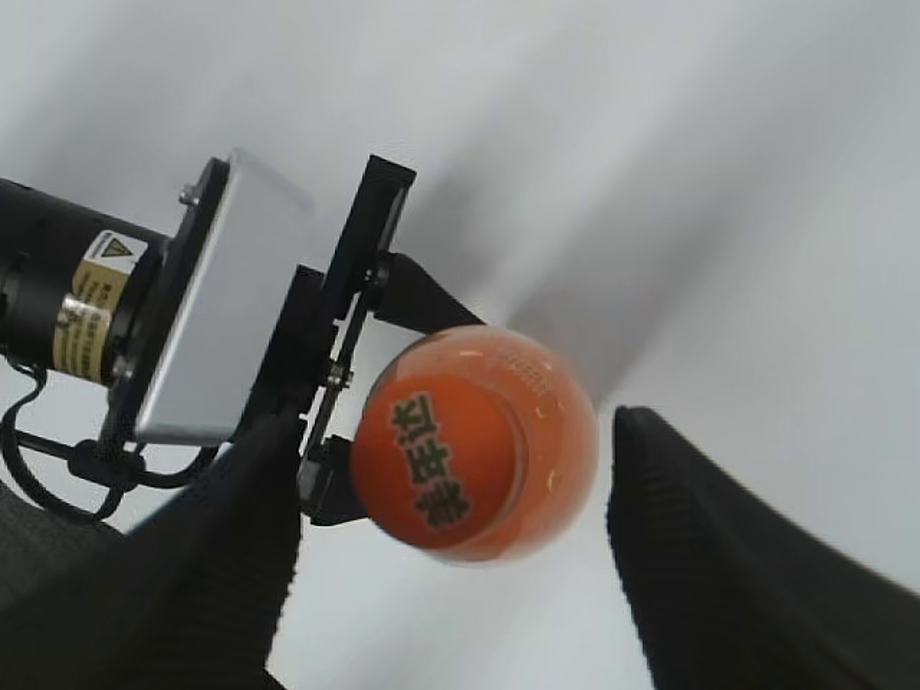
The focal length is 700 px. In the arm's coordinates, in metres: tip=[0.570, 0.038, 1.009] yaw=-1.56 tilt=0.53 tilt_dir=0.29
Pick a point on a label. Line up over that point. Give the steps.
Label: at (112, 255)
Where the gripper would land: (524, 405)
Error right in the picture ≈ -0.132 m
Error up in the picture ≈ 0.057 m
Picture right, in the arm's axes = (cos(yaw), sin(yaw)) = (cos(-1.56), sin(-1.56)) = (0.011, -1.000)
Picture up, in the arm's axes = (-sin(yaw), cos(yaw)) = (1.000, 0.011)
Move = error right * picture right + error up * picture up = -0.132 * (0.011, -1.000) + 0.057 * (1.000, 0.011) = (0.056, 0.133) m
Goal = tip + move = (0.570, 0.038) + (0.056, 0.133) = (0.626, 0.171) m
Length of the move = sqrt(0.056^2 + 0.133^2) = 0.144 m
Lined up to begin with (within 0.02 m)? 0.144 >= 0.02, so no
